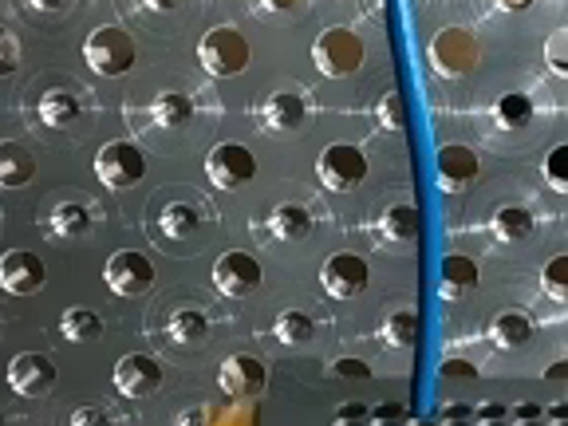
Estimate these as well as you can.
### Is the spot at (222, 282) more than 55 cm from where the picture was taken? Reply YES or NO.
NO

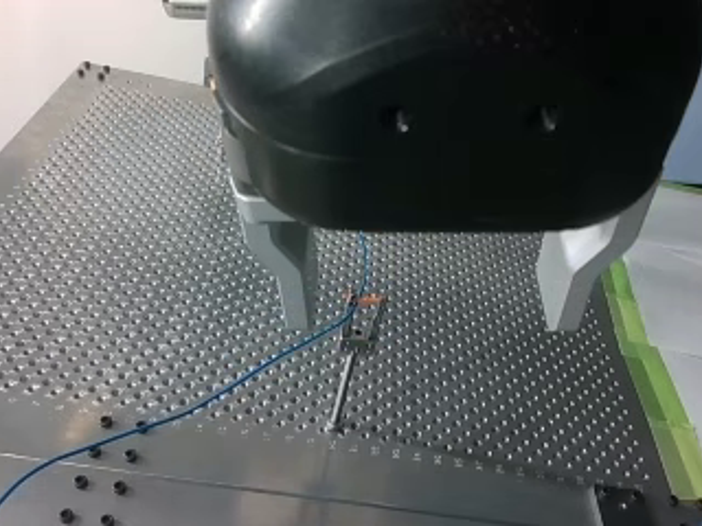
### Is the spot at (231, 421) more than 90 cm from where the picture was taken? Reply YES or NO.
NO

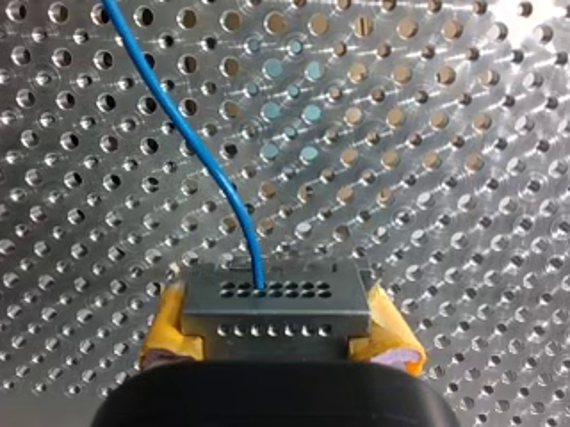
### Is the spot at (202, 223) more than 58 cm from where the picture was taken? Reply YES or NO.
NO

